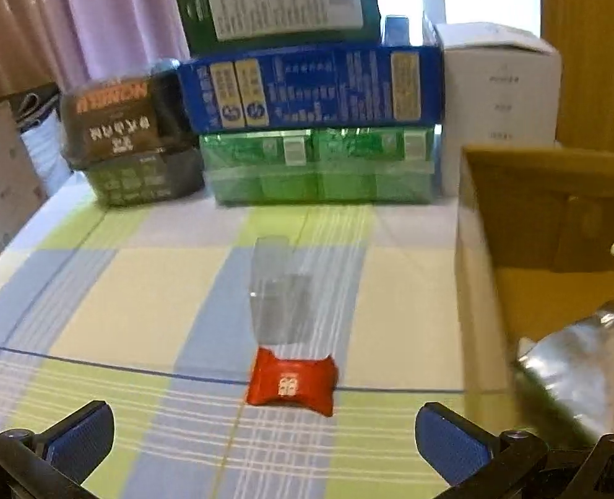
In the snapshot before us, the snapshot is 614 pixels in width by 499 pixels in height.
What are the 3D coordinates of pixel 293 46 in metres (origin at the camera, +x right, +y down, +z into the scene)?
(-0.010, -0.200, 0.427)

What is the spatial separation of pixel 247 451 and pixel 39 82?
5.627 feet

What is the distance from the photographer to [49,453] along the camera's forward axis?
0.077 m

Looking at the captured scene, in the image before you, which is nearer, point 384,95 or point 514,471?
point 514,471

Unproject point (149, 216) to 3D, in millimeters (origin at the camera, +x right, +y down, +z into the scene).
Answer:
(-197, -43, 560)

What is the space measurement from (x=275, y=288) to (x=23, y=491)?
0.298 meters

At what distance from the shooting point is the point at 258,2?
40.3 cm

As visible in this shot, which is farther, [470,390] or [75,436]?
[470,390]

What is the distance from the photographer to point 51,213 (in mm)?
611

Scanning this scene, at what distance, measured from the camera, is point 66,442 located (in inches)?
3.34

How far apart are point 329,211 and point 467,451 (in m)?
0.435

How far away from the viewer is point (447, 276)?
1.372 feet

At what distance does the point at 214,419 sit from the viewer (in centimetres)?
32.4

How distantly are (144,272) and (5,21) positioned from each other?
5.176ft

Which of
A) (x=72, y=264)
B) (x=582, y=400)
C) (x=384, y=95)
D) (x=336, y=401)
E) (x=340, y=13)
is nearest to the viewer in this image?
(x=582, y=400)

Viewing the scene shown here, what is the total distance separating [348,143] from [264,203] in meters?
0.130

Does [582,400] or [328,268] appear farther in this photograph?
[328,268]

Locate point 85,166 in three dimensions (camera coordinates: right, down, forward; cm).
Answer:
(-27.4, -10.9, 52.9)

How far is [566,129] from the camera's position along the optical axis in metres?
0.606

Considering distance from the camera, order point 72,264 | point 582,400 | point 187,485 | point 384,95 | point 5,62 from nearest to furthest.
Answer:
point 582,400
point 187,485
point 384,95
point 72,264
point 5,62

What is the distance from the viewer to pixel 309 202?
537 mm

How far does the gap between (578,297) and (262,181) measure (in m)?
0.353

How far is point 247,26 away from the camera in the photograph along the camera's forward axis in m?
0.420
